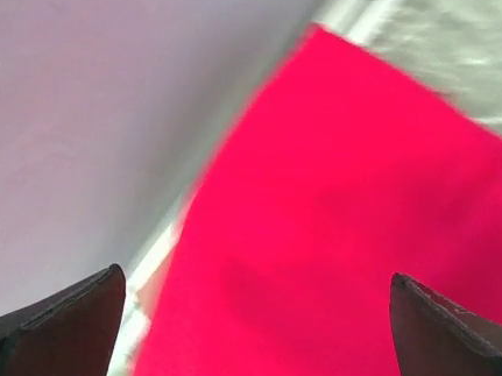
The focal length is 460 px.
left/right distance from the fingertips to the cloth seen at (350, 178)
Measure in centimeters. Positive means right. 4.8
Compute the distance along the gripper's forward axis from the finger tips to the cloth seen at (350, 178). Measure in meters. 0.107
